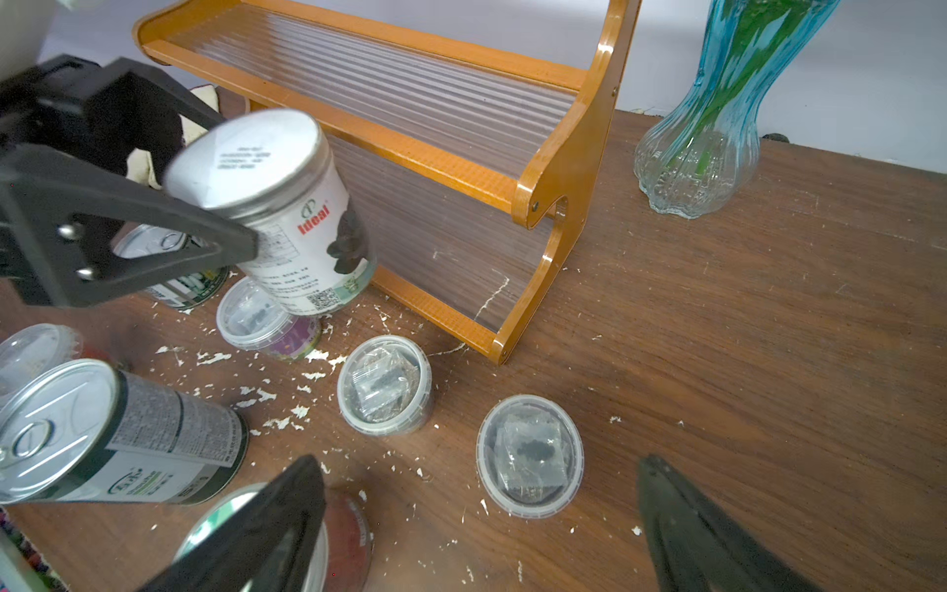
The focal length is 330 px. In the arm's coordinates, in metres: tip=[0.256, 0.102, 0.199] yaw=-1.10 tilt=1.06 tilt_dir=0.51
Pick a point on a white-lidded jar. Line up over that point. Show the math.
White-lidded jar: pixel (382, 389)
Where the gripper would land: (495, 510)
Error right in the picture ≈ -0.081 m
Error up in the picture ≈ 0.069 m
Picture right, in the arm's axes = (cos(yaw), sin(yaw)) = (cos(-1.10), sin(-1.10)) = (0.454, -0.891)
Picture up, in the arm's axes = (-sin(yaw), cos(yaw)) = (0.891, 0.454)
Move = error right · picture right + error up · picture up = -0.081 · (0.454, -0.891) + 0.069 · (0.891, 0.454) = (0.025, 0.103) m
New position = tip + move = (0.256, 0.102) + (0.025, 0.103) = (0.281, 0.205) m
Distance to move = √(0.025² + 0.103²) = 0.106 m
Lined up to begin with (within 0.02 m)? 0.106 ≥ 0.02, so no
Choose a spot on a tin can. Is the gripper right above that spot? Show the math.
Tin can: pixel (103, 436)
Where the gripper would land: (495, 510)
Error right in the picture ≈ -0.219 m
Error up in the picture ≈ 0.028 m
Picture right, in the arm's axes = (cos(yaw), sin(yaw)) = (cos(-1.10), sin(-1.10)) = (0.454, -0.891)
Picture up, in the arm's axes = (-sin(yaw), cos(yaw)) = (0.891, 0.454)
Move = error right · picture right + error up · picture up = -0.219 · (0.454, -0.891) + 0.028 · (0.891, 0.454) = (-0.074, 0.208) m
New position = tip + move = (0.256, 0.102) + (-0.074, 0.208) = (0.182, 0.310) m
Distance to move = √((-0.074)² + 0.208²) = 0.221 m
Lined up (within 0.02 m)? 0.221 ≥ 0.02, so no
